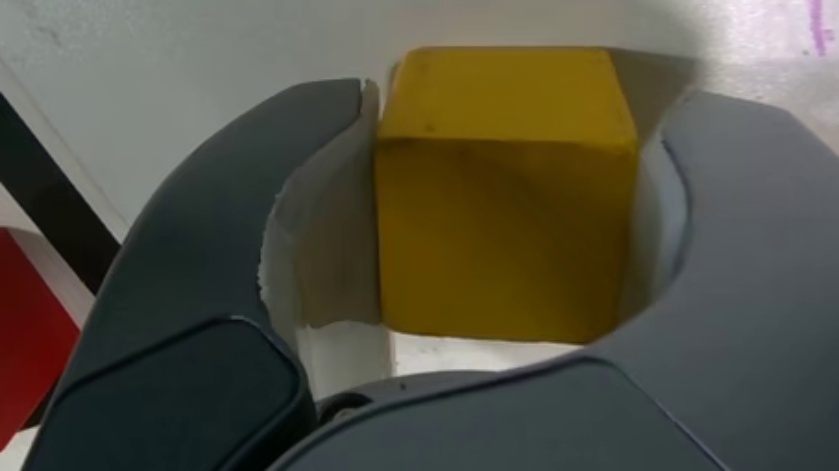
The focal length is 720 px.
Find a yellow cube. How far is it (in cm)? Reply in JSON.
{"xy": [509, 144], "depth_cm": 10.6}
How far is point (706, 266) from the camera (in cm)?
7.1
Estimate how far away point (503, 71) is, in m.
0.130
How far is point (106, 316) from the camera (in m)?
0.077
